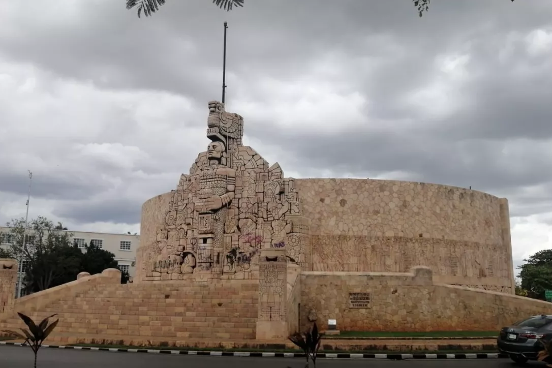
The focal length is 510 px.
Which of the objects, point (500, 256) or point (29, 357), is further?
point (500, 256)

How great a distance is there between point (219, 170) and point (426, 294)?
8991 mm

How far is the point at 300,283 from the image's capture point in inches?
604

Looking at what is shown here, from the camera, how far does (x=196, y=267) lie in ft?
63.8

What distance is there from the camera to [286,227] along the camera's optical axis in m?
19.0

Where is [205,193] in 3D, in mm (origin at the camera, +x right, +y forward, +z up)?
(-2753, 19929, -369)

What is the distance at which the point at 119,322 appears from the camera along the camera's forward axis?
1441 cm

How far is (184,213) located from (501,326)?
12055 millimetres

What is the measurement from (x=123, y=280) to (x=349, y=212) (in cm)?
2830

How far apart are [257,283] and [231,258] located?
2066 millimetres

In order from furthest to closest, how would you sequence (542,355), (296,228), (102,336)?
(296,228) > (102,336) > (542,355)

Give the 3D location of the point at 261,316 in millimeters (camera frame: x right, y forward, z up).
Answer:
(-374, 12695, -3293)

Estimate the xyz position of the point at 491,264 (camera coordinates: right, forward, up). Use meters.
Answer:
(9.35, 22.34, -3.48)

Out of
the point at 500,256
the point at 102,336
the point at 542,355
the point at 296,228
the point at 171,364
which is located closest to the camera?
the point at 542,355

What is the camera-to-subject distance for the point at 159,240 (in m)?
21.3

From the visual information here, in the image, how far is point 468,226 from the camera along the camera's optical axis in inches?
858

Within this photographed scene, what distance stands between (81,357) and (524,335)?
8170mm

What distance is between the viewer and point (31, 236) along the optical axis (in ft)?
123

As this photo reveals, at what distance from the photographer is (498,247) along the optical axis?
2310 cm

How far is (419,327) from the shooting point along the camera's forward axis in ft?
49.5

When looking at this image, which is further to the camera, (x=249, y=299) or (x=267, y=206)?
(x=267, y=206)

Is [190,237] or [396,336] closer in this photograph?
[396,336]

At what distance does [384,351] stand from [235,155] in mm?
11501
